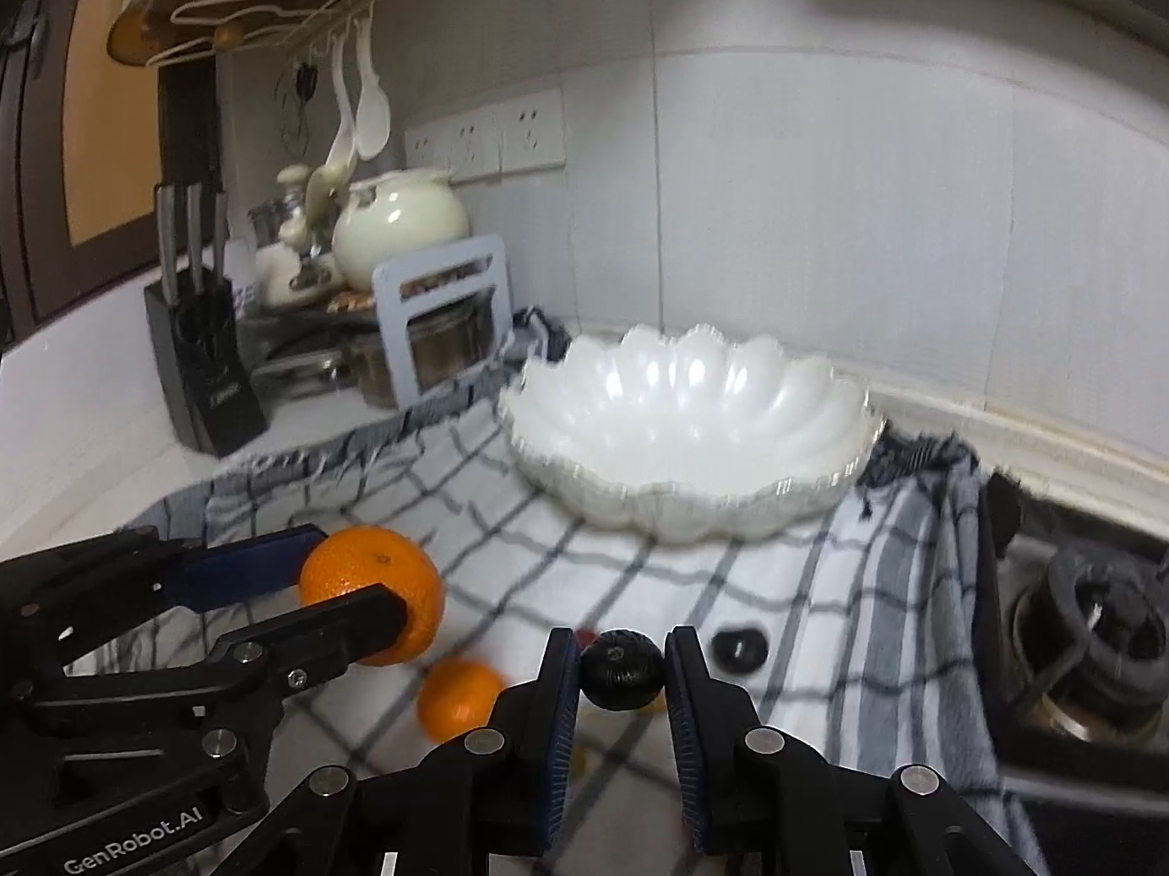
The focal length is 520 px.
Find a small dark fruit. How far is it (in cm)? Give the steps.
Pixel: (620, 666)
Edges: (622, 629), (622, 710)
Size in pixels = 710 - 629 = 81 px
True size ≈ 2.0 cm
Distance from the camera = focal length * true size / size in pixels = 520 * 2.0 / 81 = 12.8 cm
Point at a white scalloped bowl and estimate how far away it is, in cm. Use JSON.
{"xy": [690, 437], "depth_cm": 43.2}
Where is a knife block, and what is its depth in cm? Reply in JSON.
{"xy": [216, 414], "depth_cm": 46.0}
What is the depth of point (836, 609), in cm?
27.6
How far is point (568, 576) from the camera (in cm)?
31.1
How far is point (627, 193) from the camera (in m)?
0.458
